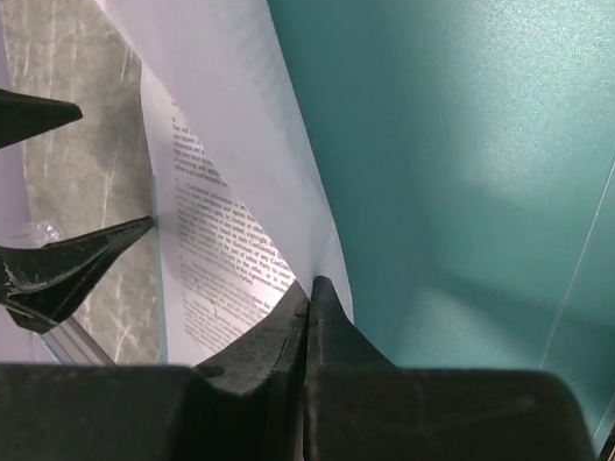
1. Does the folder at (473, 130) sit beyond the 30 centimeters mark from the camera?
no
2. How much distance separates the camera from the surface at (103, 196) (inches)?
The camera is 13.6 inches from the surface at (103, 196).
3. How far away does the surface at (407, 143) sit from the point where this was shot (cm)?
Estimated at 15.6 centimeters.
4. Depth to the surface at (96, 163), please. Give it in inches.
Depth: 13.4 inches.
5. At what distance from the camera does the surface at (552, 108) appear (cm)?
Its depth is about 12.1 centimeters.
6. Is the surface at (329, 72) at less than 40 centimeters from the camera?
yes
